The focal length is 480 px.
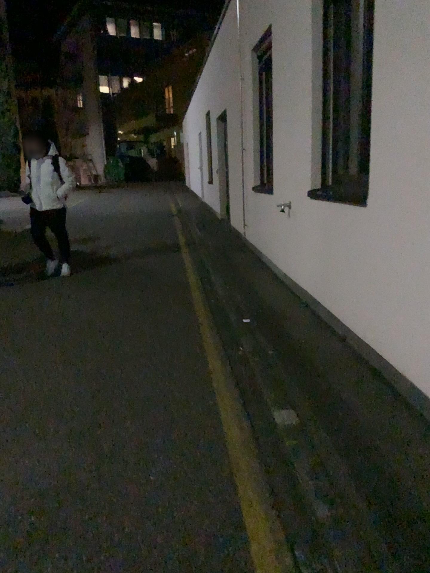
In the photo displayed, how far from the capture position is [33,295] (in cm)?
498

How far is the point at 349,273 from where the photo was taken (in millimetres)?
3303

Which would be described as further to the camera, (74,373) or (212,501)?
(74,373)

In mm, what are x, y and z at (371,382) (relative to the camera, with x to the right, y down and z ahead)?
(931, 606, 2812)

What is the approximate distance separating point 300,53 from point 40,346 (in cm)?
324

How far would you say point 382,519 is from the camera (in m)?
1.78

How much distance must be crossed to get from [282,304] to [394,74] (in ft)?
7.57

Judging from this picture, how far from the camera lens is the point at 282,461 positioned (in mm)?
2223

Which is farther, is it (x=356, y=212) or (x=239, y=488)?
(x=356, y=212)

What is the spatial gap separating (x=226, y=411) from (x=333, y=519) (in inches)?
37.1

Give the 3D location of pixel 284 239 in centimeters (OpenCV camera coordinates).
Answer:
(72, -42, 486)

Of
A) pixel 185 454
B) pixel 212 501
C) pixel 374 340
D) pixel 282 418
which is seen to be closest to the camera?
pixel 212 501

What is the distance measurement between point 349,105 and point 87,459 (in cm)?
301

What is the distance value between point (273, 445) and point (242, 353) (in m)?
1.12

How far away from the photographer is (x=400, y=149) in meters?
2.46

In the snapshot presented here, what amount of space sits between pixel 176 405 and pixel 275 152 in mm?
2972

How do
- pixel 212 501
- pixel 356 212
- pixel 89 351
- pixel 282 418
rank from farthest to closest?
pixel 89 351 > pixel 356 212 > pixel 282 418 > pixel 212 501

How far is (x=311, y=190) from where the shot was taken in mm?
3973

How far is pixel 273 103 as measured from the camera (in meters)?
4.73

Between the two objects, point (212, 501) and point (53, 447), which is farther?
point (53, 447)

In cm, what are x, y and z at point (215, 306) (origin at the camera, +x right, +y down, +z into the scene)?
(1, 25, 445)

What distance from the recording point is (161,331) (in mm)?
3918

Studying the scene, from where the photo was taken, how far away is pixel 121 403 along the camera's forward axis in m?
2.79
